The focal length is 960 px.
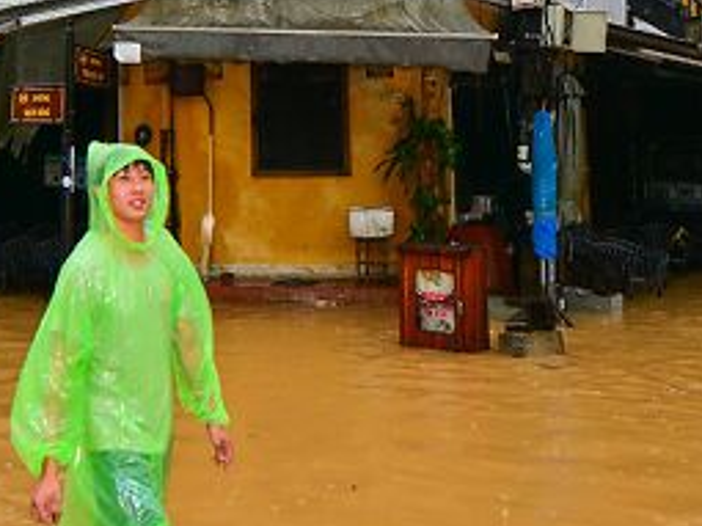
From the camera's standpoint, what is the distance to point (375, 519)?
4.07m

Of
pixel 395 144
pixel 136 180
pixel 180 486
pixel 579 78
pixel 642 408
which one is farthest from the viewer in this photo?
pixel 579 78

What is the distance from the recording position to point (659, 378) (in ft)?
23.4

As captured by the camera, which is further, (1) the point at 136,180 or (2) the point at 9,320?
(2) the point at 9,320

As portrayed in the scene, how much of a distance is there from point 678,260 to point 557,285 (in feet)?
24.9

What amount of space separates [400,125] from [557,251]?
107 inches

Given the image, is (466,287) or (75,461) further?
(466,287)

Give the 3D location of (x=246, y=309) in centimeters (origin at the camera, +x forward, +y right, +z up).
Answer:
(1011, -112, -48)

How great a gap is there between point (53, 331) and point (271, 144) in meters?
8.39

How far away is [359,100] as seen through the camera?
10857 millimetres

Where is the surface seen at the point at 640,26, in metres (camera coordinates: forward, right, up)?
(17.27, 4.97, 4.16)

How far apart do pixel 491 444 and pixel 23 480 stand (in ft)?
7.87

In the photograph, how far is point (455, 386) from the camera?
6.69 meters

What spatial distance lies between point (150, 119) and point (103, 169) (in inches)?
334

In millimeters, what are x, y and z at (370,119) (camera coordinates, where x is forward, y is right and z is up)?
(10871, 197, 1627)

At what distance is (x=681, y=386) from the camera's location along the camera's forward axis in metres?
6.88

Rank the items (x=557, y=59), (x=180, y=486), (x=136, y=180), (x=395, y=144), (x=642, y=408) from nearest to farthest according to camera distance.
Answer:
(x=136, y=180) < (x=180, y=486) < (x=642, y=408) < (x=557, y=59) < (x=395, y=144)

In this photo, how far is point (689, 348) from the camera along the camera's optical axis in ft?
27.6

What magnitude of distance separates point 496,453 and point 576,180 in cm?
956

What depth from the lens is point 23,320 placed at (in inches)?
370

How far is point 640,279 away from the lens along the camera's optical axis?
12.2 meters

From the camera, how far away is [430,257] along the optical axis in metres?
8.11
